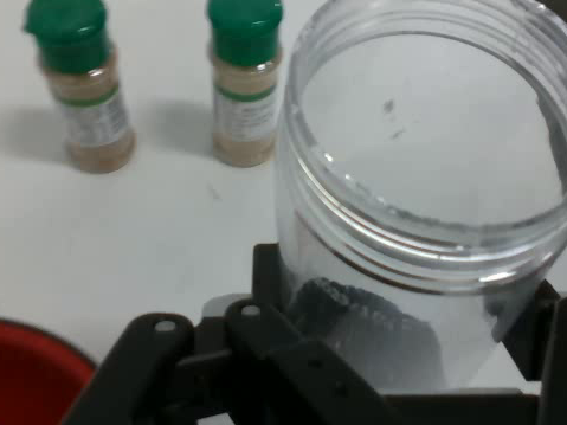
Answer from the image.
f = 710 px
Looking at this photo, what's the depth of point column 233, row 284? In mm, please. 361 mm
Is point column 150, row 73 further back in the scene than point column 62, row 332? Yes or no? yes
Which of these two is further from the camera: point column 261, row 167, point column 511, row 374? point column 261, row 167
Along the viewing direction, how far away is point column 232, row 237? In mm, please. 376 mm
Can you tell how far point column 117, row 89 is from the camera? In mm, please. 355 mm
